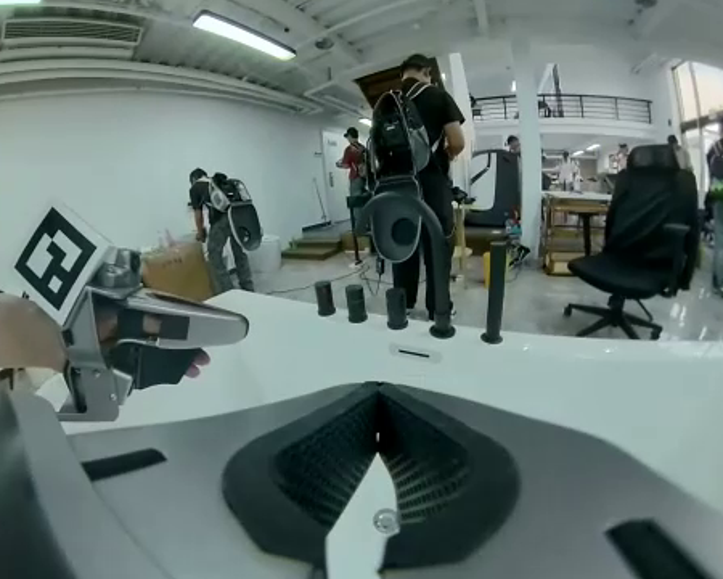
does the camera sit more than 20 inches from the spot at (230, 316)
no
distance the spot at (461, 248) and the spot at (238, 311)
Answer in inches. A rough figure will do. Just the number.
72
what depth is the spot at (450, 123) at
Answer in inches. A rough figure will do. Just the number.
40
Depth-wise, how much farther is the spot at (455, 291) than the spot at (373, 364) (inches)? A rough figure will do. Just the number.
56
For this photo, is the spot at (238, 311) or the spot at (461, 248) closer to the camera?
spot at (238, 311)
